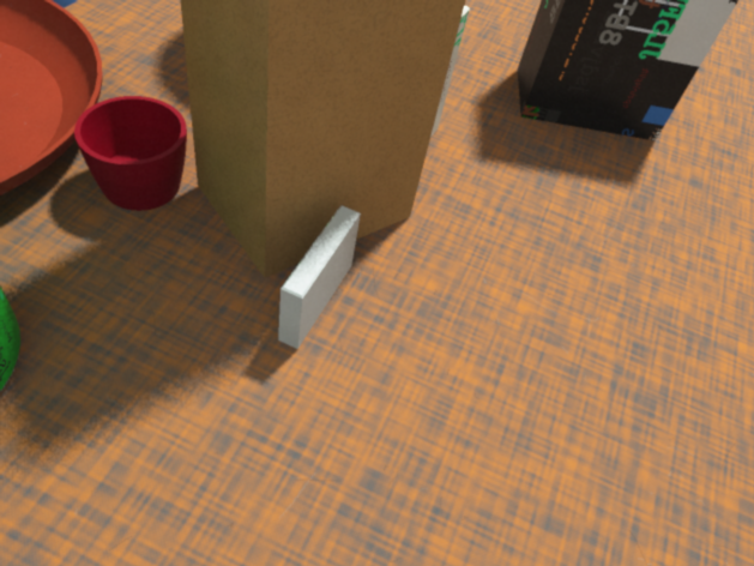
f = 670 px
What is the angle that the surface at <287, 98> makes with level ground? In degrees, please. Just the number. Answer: 90
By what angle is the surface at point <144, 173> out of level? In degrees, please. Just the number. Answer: 84
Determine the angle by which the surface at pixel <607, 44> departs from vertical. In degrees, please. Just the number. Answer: 0
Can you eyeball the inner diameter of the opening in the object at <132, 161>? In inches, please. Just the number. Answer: 1.6
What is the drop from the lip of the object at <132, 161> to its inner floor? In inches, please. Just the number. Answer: 1.0
